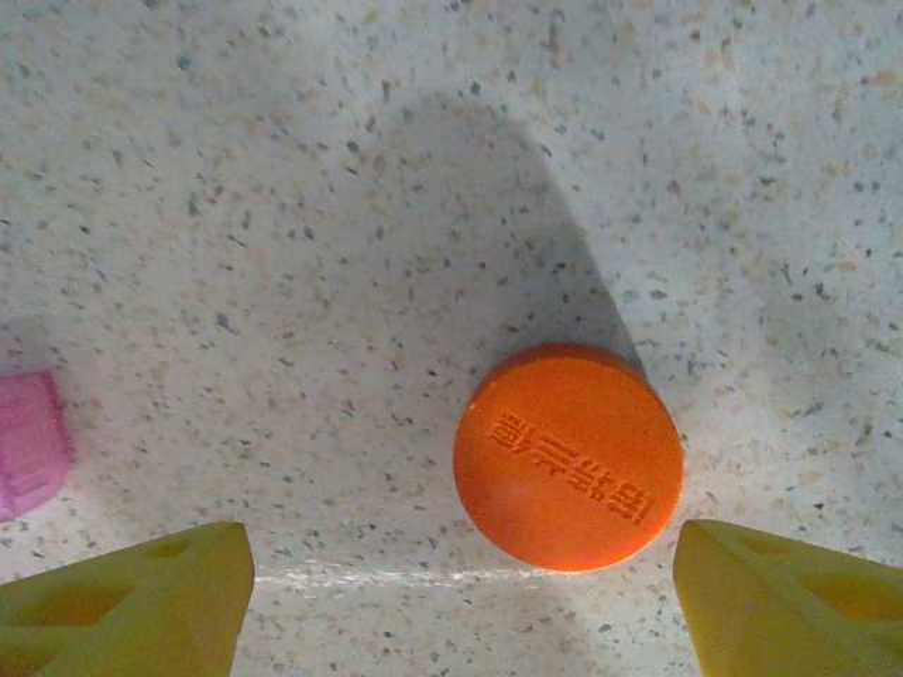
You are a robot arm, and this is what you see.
the orange cap at 569,477 forward separation from the jaw tips along the gripper's axis (centimeters) = 2.8
left/right shift for the orange cap at 569,477 (centimeters; count right as positive) = 2.4
